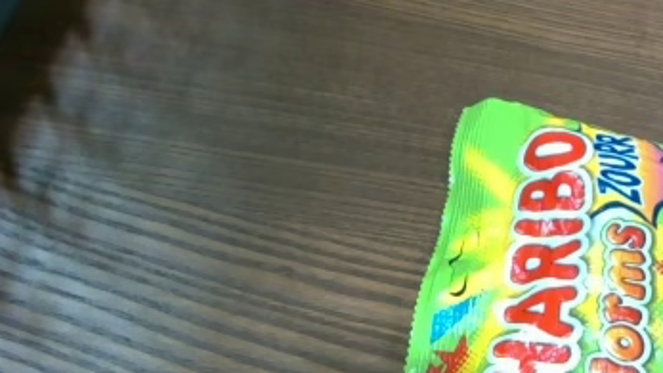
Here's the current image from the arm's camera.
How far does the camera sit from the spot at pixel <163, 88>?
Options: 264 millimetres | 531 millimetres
264 millimetres
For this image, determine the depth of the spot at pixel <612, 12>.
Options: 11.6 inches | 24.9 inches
11.6 inches
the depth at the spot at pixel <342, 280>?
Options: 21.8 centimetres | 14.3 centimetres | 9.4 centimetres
21.8 centimetres
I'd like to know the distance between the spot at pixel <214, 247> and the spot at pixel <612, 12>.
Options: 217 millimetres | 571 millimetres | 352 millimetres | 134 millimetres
217 millimetres
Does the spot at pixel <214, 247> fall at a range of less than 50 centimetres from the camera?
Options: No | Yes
Yes
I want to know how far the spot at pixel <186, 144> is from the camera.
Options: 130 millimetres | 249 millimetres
249 millimetres
